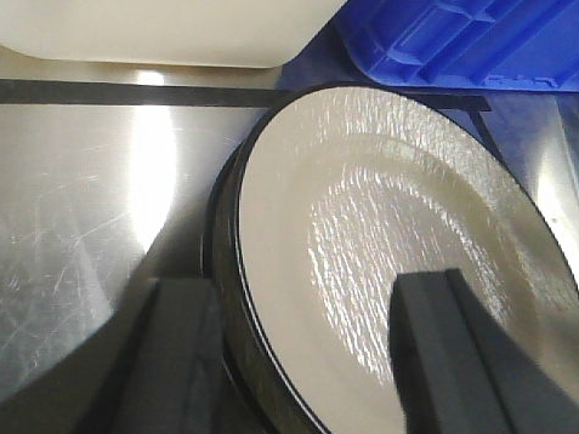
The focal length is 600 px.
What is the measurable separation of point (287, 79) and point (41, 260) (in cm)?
20.5

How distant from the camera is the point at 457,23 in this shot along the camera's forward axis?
41.5cm

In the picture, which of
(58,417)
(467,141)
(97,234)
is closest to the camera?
(58,417)

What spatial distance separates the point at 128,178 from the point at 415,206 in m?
0.167

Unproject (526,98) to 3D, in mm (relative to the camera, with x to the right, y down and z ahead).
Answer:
(228, -114, 564)

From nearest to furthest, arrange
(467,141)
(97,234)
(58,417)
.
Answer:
(58,417), (97,234), (467,141)

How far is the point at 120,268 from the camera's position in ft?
0.973

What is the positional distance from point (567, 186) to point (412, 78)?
18.3 cm

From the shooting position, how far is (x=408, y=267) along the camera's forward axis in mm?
336

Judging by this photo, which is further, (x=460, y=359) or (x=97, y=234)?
(x=97, y=234)

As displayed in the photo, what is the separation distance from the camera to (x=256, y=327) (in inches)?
9.66

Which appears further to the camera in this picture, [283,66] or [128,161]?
[283,66]

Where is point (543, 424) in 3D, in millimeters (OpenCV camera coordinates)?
(31, 26, 76)

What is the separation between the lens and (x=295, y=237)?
0.980 ft

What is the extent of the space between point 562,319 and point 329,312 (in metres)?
0.143

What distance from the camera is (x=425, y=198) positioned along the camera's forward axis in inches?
14.39

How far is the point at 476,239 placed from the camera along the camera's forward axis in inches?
14.45

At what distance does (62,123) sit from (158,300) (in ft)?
0.805

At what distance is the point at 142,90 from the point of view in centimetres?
34.9

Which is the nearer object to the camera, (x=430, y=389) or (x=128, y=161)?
(x=430, y=389)

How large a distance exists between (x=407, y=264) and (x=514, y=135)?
0.254 metres

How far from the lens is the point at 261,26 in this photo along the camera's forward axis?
1.139 feet

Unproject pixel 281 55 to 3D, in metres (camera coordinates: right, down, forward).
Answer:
(-0.006, -0.108, 0.390)
